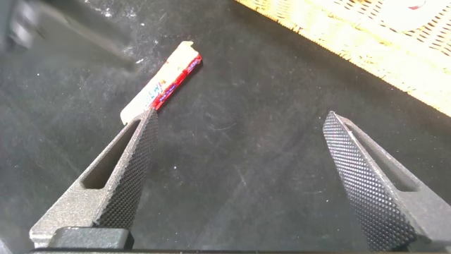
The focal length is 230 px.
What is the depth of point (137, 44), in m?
0.327
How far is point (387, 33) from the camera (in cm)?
19.6
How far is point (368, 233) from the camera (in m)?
0.084
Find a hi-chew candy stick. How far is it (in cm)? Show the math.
Location: (185, 58)
Opposite edges: (153, 78), (170, 94)
Size in the image = sqrt((170 - 153)**2 + (94 - 78)**2) = 23 px
Actual size ~ 2.9 cm
Depth = focal length * actual size / size in the image = 230 * 2.9 / 23 = 29.0 cm
